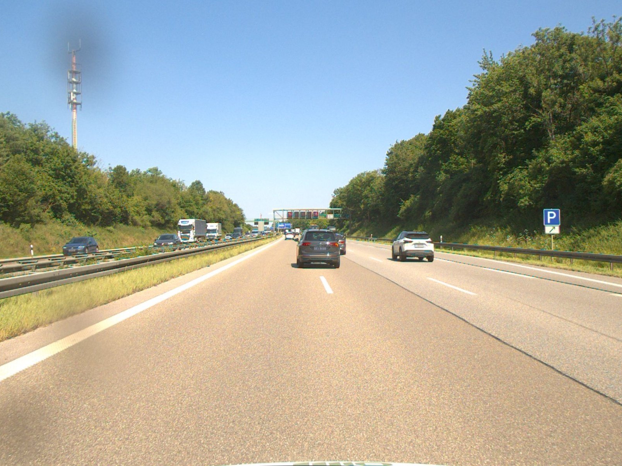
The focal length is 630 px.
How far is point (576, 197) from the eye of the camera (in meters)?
44.9

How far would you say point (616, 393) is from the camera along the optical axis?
20.1ft

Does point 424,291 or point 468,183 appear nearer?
point 424,291

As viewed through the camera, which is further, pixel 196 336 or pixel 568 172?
pixel 568 172

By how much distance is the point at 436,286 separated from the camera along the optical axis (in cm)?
1802

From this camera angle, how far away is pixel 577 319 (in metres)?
11.4

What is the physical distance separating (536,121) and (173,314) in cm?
5188

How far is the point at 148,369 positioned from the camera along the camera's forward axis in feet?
22.8

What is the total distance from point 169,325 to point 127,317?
119 centimetres

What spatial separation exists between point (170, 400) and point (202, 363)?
169 centimetres

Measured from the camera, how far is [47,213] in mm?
78833

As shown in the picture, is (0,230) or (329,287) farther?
(0,230)

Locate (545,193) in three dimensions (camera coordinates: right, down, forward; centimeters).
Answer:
(2010, -319, 5387)

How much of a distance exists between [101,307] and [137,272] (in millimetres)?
4221

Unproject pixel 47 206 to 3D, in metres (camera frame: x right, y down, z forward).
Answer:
(-33.38, -3.15, 79.41)

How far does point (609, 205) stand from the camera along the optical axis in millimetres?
38136

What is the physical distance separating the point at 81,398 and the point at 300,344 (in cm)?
350

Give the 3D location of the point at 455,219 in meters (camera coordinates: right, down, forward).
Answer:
(16.56, -1.49, 72.19)

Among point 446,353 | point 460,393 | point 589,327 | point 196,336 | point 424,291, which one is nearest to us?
point 460,393

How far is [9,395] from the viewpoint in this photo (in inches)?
221

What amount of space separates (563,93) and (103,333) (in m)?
55.7

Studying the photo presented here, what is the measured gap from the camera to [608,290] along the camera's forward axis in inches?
686

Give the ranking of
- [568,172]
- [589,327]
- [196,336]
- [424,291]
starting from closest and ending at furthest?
[196,336], [589,327], [424,291], [568,172]
